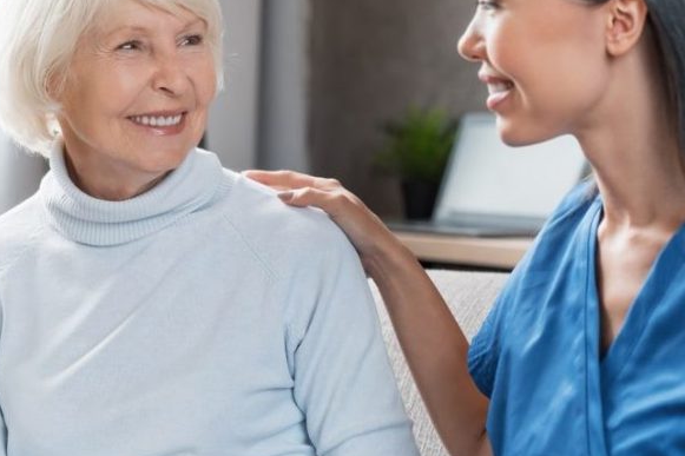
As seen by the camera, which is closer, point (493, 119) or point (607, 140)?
point (607, 140)

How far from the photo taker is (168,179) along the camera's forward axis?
155 cm

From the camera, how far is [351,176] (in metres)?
4.26

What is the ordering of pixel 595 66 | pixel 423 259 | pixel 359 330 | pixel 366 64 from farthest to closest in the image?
pixel 366 64
pixel 423 259
pixel 359 330
pixel 595 66

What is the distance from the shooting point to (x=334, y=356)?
1.48 m

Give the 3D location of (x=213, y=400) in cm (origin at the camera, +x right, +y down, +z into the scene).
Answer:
(-12, 16, 149)

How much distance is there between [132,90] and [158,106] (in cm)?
3

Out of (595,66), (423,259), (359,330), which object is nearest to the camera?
(595,66)

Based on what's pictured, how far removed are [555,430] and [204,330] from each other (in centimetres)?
42

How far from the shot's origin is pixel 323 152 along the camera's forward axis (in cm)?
433

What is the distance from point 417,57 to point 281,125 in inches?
16.6

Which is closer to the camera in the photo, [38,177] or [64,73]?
[64,73]

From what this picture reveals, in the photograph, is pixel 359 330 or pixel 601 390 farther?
pixel 359 330

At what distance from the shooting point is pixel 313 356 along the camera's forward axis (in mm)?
1486

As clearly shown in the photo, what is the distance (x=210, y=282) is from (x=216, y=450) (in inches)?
6.4

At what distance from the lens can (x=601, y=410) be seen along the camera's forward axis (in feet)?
3.90

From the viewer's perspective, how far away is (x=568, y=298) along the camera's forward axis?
129 centimetres

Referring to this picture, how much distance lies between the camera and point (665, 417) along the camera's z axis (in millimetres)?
1142

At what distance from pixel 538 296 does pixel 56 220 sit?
517mm

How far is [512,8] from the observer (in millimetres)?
1168

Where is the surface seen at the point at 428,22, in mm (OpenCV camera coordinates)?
(223, -532, 4008)

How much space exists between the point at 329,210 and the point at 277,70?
2.39 metres

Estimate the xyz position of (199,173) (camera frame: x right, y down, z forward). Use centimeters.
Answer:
(-14, -5, 155)
